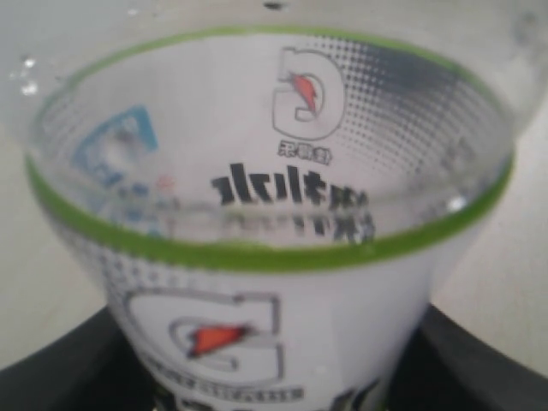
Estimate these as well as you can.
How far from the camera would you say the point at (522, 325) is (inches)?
Approximately 6.7 inches

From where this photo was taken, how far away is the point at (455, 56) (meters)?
Approximately 0.338 meters

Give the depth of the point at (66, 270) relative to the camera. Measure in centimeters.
Approximately 23.3 centimeters

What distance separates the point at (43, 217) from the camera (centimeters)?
Approximately 26.7 centimeters

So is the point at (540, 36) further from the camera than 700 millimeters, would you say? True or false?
False

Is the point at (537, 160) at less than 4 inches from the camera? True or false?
False

